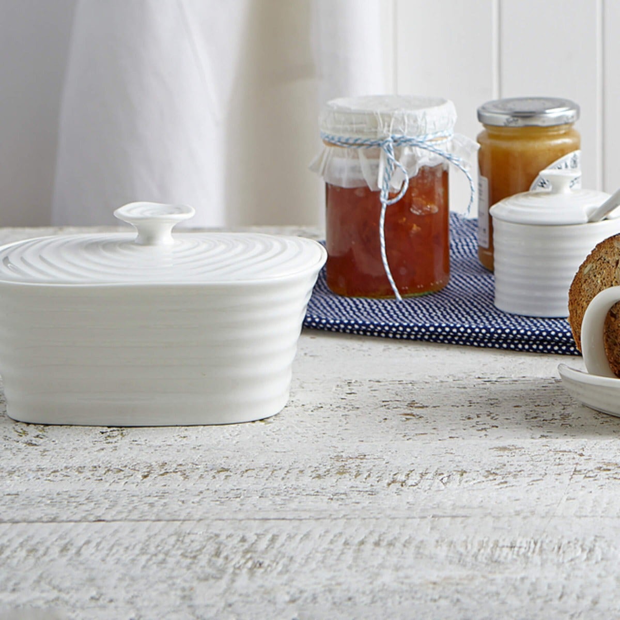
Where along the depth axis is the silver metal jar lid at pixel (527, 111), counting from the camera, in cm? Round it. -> 99
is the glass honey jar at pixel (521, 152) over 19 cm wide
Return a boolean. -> False
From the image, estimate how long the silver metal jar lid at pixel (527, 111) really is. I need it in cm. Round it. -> 7
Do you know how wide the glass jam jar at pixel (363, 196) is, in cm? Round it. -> 8
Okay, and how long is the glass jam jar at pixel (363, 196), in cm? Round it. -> 14
